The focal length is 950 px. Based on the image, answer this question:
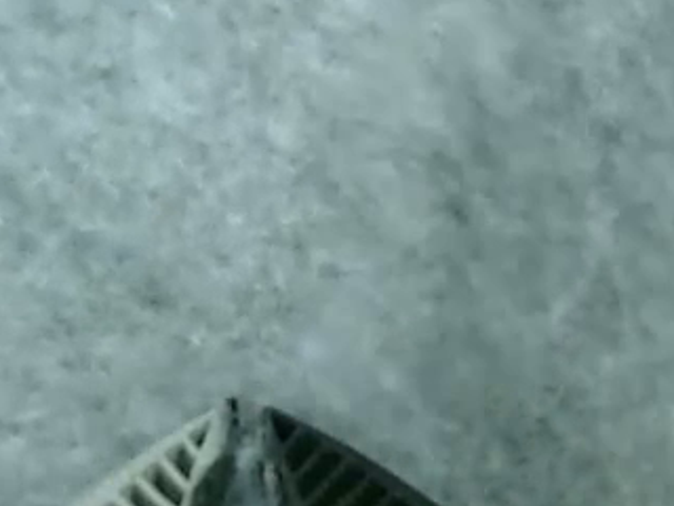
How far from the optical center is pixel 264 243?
0.389ft

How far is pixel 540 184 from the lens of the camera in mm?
130

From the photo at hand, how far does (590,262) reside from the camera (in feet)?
0.436

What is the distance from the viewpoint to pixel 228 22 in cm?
11.6

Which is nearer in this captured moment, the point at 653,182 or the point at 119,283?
the point at 119,283

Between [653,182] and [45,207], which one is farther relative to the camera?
[653,182]

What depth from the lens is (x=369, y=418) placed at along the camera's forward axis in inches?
4.89

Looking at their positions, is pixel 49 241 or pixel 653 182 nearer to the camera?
pixel 49 241

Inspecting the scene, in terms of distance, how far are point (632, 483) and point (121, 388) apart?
7.5cm

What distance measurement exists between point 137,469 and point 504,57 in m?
0.070

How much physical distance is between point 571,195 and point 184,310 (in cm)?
5.5

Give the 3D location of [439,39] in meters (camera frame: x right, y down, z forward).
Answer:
(0.013, -0.027, 0.124)

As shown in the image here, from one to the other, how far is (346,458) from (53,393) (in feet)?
0.117

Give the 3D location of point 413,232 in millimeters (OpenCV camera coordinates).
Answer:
(10, -3, 125)

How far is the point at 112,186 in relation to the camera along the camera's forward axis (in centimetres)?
11.3

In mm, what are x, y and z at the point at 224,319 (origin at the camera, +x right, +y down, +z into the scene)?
(-14, 8, 118)

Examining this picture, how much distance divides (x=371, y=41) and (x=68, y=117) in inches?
1.51

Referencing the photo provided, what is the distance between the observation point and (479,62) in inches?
4.96

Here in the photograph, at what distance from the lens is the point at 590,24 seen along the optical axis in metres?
0.130

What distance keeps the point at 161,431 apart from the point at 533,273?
54 mm

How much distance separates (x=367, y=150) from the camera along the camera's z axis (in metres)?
0.122
